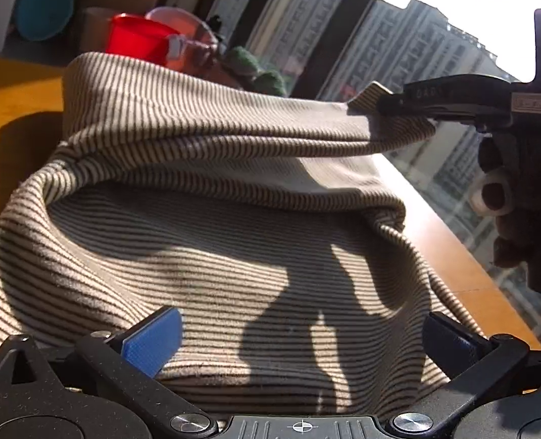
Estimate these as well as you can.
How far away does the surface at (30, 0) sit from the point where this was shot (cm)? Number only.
150.8
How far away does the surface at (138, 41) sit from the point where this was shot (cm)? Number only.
137.9
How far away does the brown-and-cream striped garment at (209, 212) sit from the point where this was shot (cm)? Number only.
21.4
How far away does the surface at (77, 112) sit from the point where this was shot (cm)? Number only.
18.7
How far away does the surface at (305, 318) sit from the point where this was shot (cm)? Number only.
18.0
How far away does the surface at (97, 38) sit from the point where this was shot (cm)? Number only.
156.3
